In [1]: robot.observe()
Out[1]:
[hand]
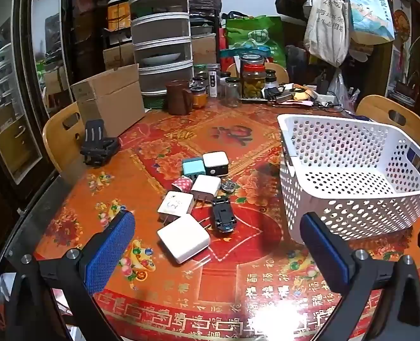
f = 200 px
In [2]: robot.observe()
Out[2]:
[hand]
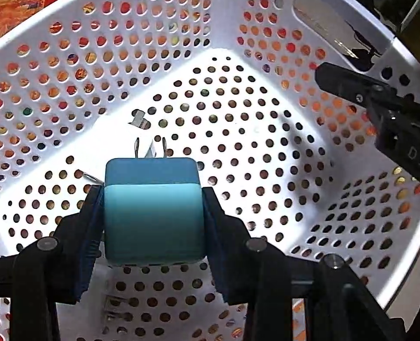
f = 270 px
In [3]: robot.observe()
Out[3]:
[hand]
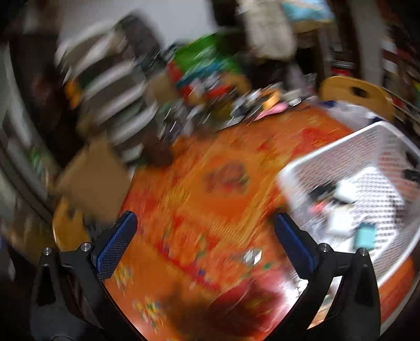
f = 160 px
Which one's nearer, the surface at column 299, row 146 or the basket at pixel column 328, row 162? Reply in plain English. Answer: It looks like the basket at pixel column 328, row 162 is nearer.
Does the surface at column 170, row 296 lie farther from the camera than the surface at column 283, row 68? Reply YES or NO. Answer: NO.
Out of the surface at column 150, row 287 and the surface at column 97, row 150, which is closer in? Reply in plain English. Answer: I'd say the surface at column 150, row 287.
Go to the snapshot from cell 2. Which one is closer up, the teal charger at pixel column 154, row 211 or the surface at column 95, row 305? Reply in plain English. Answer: The teal charger at pixel column 154, row 211 is in front.
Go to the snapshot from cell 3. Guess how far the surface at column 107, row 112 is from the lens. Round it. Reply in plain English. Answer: Looks like 46 centimeters.
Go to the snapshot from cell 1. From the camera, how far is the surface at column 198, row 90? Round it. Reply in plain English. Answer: Around 67 centimeters.
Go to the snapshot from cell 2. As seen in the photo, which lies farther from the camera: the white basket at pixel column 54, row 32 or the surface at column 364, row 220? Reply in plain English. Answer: The surface at column 364, row 220, I'd say.
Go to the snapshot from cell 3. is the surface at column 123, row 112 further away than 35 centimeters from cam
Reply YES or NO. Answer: YES.
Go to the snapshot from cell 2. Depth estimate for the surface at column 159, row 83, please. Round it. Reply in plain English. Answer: 22 centimeters or so.
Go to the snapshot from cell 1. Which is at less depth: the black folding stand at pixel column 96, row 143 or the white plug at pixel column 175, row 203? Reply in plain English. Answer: The white plug is the nearer one.
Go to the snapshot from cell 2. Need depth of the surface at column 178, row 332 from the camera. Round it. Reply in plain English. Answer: Somewhere near 17 centimeters.
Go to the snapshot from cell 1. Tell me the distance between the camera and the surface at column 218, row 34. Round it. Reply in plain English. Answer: About 99 centimeters from the camera.
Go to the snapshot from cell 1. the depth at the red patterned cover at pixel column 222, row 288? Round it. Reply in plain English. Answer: Its depth is about 22 centimeters.
